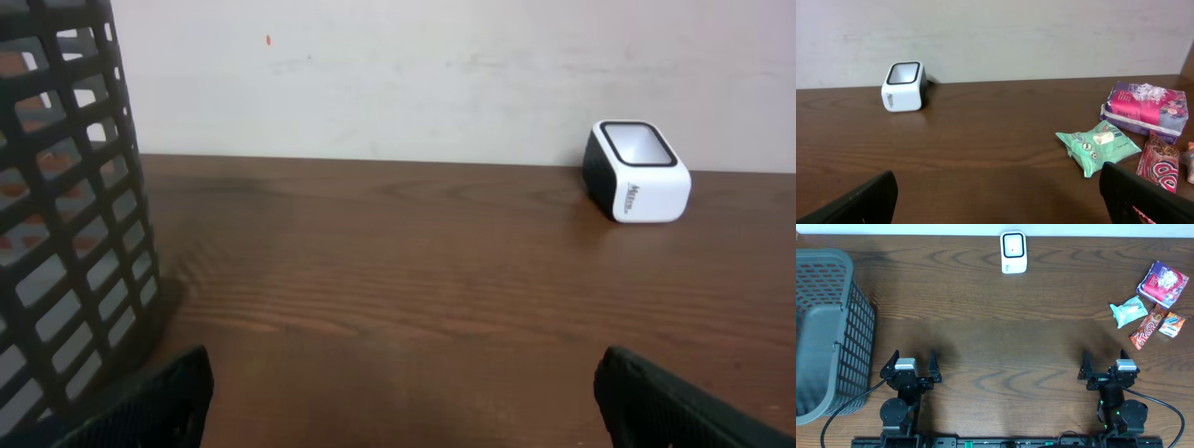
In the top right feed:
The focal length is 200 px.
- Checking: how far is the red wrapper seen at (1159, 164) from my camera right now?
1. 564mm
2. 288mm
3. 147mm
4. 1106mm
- 2
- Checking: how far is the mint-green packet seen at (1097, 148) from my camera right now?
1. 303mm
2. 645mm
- 1
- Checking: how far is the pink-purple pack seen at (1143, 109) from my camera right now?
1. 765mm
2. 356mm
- 2
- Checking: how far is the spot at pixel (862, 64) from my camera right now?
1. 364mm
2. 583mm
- 2
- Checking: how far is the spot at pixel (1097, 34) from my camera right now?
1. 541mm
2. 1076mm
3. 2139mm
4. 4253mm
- 1
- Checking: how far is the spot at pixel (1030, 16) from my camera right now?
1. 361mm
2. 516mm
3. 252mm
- 2
